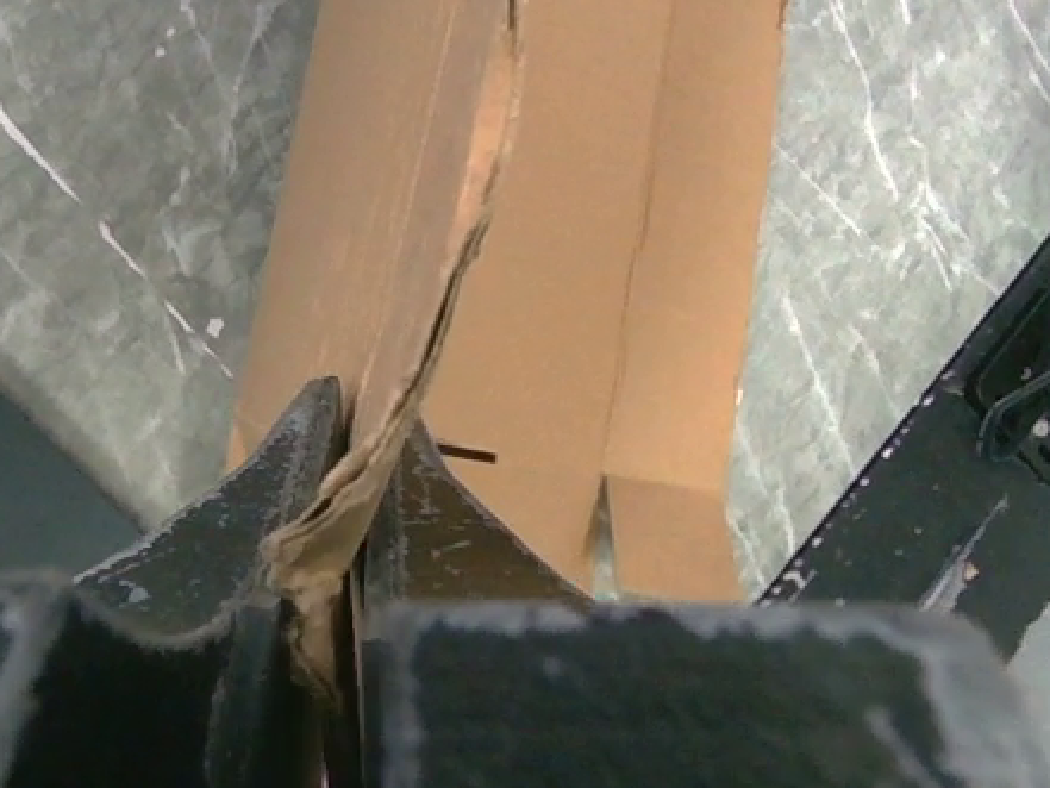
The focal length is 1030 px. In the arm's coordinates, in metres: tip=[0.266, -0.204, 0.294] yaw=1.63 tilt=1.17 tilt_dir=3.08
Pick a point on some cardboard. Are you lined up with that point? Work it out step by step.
Cardboard: at (660, 8)
Going straight down, the gripper lands at: (193, 503)
Error right in the image ≈ 0.196 m
Error up in the image ≈ 0.228 m
Image right, in the arm's axes = (cos(yaw), sin(yaw)) = (cos(1.63), sin(1.63)) = (-0.059, 0.998)
Image up, in the arm's axes = (-sin(yaw), cos(yaw)) = (-0.998, -0.059)
Move = error right × image right + error up × image up = 0.196 × (-0.059, 0.998) + 0.228 × (-0.998, -0.059) = (-0.239, 0.182) m
Goal = tip + move = (0.266, -0.204) + (-0.239, 0.182) = (0.027, -0.022) m
Length of the move = √((-0.239)² + 0.182²) = 0.300 m
Lined up (within 0.02 m)? 0.300 ≥ 0.02, so no
